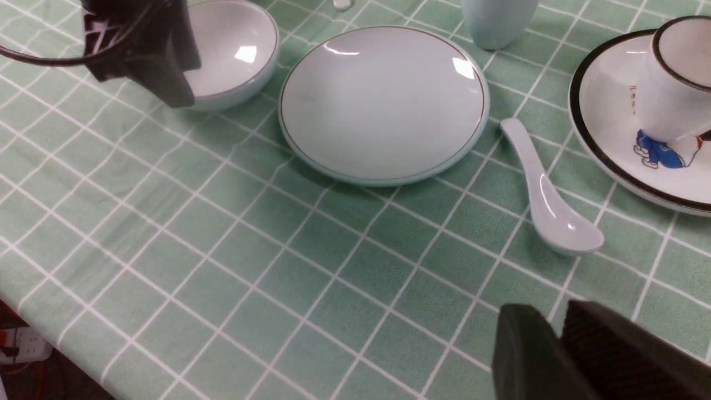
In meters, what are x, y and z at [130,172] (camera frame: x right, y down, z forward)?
(-0.205, -0.032, 0.442)

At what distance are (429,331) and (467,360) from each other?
0.031 metres

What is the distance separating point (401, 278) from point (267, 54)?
0.253 metres

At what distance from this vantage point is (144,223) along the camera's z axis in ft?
1.357

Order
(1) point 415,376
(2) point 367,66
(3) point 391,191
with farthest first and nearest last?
(2) point 367,66
(3) point 391,191
(1) point 415,376

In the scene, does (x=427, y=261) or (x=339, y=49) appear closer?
(x=427, y=261)

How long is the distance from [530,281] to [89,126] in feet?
1.357

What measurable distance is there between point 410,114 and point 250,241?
176 millimetres

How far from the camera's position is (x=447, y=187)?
1.341 ft

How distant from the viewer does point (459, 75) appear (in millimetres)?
451

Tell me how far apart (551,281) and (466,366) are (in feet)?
0.290

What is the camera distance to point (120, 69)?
0.340m

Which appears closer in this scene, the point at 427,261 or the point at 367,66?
the point at 427,261

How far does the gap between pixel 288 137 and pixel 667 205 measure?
0.296 meters

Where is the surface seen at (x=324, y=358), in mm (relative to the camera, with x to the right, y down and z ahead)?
(-28, 102, 345)

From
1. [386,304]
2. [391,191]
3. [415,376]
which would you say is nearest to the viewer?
[415,376]

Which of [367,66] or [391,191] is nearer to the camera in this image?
[391,191]

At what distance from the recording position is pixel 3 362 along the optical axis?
1.106 meters

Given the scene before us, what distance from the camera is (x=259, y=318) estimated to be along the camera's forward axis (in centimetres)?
36.4

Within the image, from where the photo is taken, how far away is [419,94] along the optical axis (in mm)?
453

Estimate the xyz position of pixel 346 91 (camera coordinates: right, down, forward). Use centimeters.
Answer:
(-1.7, -10.7, 46.1)

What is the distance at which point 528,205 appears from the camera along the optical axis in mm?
395

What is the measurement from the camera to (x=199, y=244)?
1.309ft
